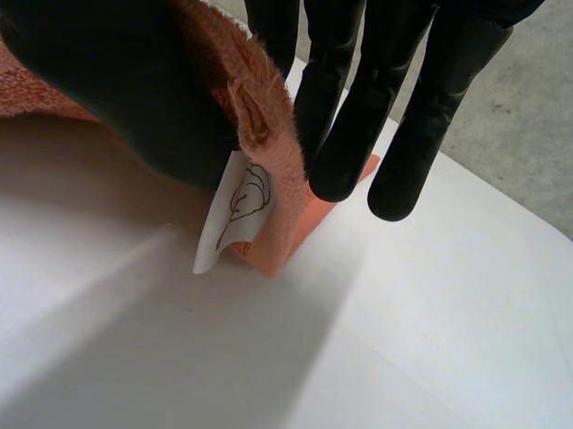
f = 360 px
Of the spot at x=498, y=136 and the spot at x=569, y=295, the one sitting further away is the spot at x=498, y=136.
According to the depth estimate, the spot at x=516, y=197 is 626 mm from the camera.
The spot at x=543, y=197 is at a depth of 611 mm.
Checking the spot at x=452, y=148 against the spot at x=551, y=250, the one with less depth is the spot at x=551, y=250.
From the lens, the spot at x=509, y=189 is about 627 mm away.
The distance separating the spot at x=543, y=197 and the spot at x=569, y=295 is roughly 278 mm.
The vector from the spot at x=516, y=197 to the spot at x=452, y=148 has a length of 136 mm.
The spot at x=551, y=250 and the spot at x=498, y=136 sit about 209 mm from each other.
